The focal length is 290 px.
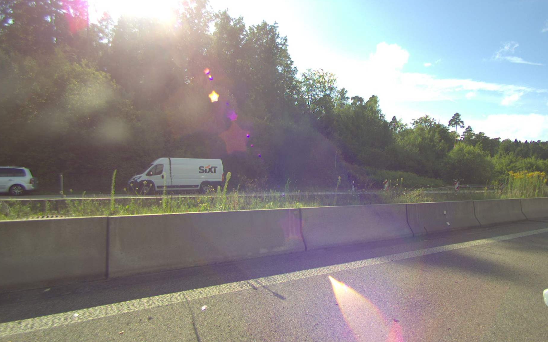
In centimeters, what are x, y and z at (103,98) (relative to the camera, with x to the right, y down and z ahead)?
(-1340, -548, 2309)

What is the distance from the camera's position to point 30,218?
166 inches

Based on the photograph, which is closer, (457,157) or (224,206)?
(224,206)

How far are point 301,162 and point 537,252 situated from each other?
2885cm

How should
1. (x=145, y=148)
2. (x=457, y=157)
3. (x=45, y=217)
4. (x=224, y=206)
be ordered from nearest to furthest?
(x=45, y=217) < (x=224, y=206) < (x=145, y=148) < (x=457, y=157)

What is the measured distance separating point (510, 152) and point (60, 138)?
76476mm

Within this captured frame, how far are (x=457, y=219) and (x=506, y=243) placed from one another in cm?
242

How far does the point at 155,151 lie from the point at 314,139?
727 inches

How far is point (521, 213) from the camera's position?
11478 millimetres

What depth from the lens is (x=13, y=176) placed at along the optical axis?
16394 mm

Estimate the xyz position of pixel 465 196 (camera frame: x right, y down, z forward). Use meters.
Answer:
(6.54, 0.85, 10.08)

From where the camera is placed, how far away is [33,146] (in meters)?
20.7

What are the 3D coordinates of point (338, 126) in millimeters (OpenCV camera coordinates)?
(13701, -9019, 62859)

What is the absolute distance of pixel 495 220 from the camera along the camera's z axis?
10156 mm

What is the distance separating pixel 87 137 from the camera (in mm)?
22563

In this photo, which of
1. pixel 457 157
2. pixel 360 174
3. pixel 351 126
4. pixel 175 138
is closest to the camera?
pixel 175 138

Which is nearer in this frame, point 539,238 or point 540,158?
point 539,238

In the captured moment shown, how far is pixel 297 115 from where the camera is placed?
62068 millimetres

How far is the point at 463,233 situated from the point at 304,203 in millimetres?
4452

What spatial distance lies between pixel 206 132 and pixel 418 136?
65.5 meters

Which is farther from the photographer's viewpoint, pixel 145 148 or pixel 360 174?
pixel 360 174

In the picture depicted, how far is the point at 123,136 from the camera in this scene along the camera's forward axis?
80.5 ft

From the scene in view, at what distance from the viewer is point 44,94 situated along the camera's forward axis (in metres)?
20.2
